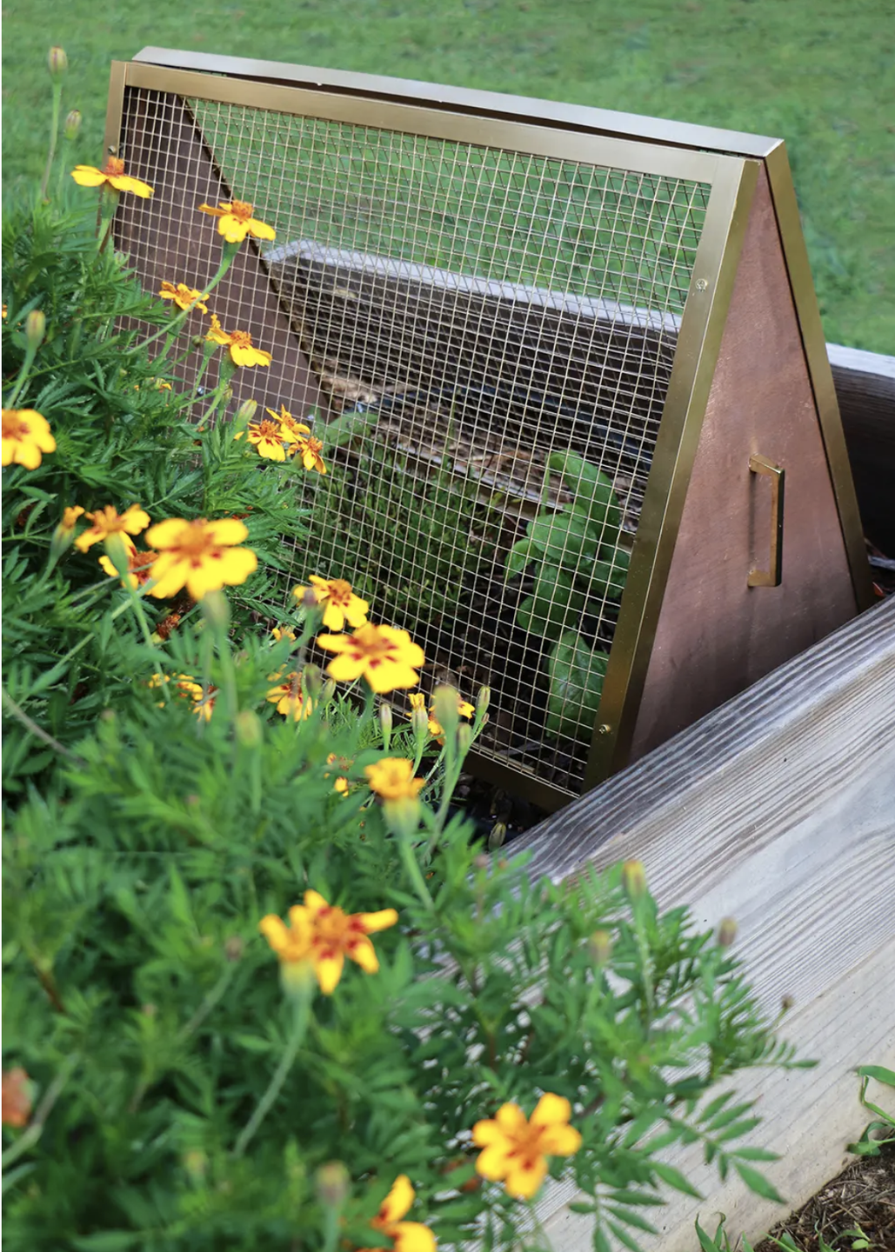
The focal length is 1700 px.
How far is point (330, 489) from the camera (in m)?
1.718
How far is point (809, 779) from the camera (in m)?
1.355
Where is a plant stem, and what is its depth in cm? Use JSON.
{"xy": [281, 1072], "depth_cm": 83.8}
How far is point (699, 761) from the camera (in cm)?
128.8
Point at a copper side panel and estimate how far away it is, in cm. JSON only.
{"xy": [740, 509], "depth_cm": 145.3}
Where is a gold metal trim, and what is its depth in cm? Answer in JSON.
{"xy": [464, 103], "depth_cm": 143.8}
